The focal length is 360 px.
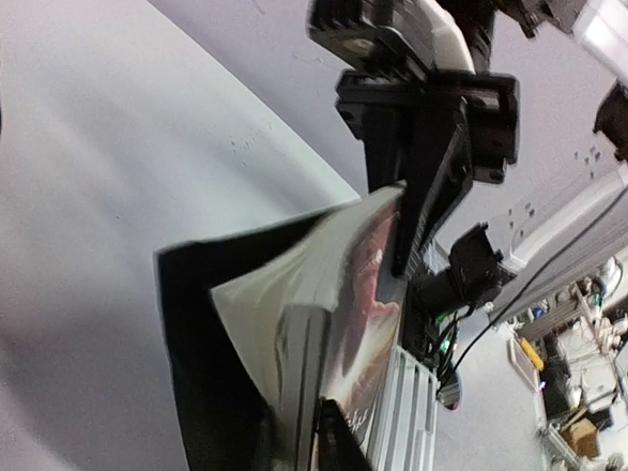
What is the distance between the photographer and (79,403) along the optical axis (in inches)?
6.93

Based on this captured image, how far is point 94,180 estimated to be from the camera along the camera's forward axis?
269 millimetres

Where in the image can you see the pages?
[277, 298]

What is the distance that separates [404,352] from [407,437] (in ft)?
0.357

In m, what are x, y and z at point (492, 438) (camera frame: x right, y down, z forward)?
(0.282, 0.317, 0.465)

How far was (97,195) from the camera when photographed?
0.265m

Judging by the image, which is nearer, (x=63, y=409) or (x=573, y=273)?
(x=63, y=409)

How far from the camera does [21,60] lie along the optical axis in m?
0.261

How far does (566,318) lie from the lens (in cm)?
239.6

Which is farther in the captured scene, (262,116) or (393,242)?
(262,116)

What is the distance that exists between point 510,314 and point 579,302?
2.437 meters

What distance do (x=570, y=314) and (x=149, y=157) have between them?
310.6 centimetres

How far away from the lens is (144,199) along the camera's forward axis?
0.300 metres

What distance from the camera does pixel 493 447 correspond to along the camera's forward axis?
455 millimetres

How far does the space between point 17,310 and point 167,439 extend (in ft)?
0.424

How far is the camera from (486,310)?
710mm

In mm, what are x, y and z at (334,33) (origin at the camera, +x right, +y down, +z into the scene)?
(7, -69, 112)
